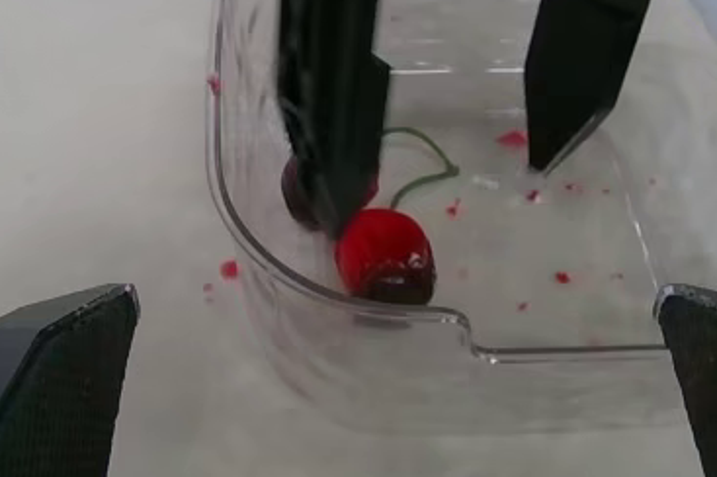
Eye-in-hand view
1. Which 3D move takes the cherry at (381, 253) to the green stem at (399, 194), stated as camera left/right, up/down and forward/back distances? Use centimetres. Positive means right and down and forward.
(+0.8, -2.0, +3.6)
2. Is a gripper opening of 6 cm wide enough to fit around the cherry at (381, 253)?
yes
